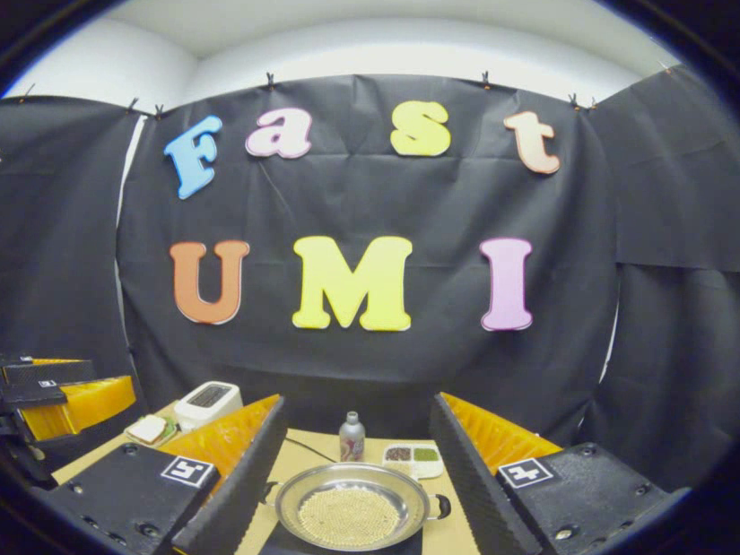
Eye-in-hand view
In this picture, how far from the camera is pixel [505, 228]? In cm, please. 80.2 centimeters
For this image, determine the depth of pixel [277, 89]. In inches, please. 34.9 inches
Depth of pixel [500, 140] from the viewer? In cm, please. 81.3 centimeters
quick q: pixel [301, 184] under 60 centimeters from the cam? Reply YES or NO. NO
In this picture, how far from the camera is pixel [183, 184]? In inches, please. 34.3 inches
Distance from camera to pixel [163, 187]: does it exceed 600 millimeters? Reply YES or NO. YES
